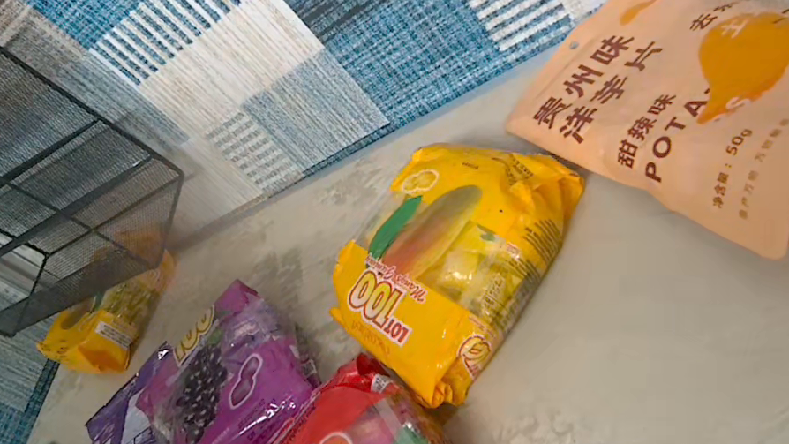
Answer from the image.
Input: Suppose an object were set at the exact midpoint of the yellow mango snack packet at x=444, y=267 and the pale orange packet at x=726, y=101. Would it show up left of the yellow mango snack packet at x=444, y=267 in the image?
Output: no
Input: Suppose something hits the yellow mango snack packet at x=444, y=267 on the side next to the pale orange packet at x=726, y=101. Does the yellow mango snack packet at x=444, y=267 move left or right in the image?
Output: left
